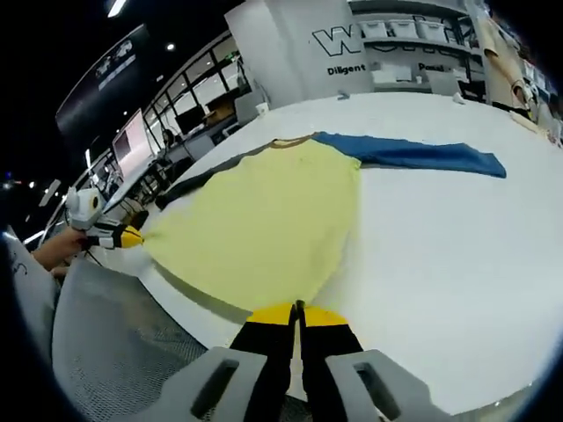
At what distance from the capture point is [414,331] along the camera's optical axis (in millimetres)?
102

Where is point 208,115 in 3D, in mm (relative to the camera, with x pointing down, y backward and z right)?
(-1370, -1980, -1085)

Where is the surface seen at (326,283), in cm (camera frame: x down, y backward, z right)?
(5.8, -16.2, 3.2)

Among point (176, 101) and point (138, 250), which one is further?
point (176, 101)

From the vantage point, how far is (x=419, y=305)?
115 mm

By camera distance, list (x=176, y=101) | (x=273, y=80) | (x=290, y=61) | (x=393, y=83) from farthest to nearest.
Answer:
1. (x=176, y=101)
2. (x=273, y=80)
3. (x=290, y=61)
4. (x=393, y=83)

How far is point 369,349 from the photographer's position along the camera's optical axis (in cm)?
10.7

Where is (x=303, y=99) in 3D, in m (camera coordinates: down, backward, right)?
(-1.684, -2.206, 0.169)

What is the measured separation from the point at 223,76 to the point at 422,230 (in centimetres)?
427.0

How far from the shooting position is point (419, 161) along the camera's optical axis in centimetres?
23.9

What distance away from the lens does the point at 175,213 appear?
15.20 inches

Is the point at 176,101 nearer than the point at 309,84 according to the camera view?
No

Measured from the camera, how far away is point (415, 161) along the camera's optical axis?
24.2 centimetres

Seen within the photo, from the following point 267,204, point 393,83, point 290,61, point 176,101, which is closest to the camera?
point 267,204

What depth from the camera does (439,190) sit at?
0.624 ft

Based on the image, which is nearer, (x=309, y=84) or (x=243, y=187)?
(x=243, y=187)

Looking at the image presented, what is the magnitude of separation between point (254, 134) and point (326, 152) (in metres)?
0.456

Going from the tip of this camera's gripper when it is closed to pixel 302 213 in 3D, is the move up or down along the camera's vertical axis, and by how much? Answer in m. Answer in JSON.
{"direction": "up", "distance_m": 0.064}

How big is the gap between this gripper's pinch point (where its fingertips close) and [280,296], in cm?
3.4

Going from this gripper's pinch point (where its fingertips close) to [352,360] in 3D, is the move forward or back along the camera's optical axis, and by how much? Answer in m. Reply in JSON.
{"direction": "back", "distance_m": 0.076}

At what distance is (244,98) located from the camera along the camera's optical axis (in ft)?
6.684

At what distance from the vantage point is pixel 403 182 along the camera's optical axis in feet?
0.737

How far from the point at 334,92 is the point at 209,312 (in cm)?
287.2

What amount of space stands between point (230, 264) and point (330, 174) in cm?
19.8

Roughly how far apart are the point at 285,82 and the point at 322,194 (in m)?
2.597

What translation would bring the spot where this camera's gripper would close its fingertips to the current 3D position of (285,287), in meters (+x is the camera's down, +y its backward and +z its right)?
(0.004, -0.030, -0.017)

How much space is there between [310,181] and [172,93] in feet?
18.374
